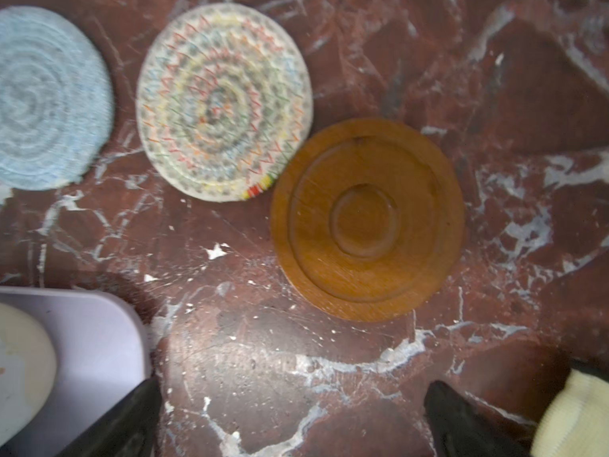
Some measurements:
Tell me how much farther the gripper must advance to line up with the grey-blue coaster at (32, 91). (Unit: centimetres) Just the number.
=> 13.2
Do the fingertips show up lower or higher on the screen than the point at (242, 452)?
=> Higher.
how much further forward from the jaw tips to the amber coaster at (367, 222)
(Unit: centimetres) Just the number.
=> 8.4
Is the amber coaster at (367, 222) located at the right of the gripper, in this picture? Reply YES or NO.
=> YES.
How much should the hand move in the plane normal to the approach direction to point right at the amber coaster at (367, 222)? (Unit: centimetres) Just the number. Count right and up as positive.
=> 4.8, 2.4
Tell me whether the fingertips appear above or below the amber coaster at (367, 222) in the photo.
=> Below.
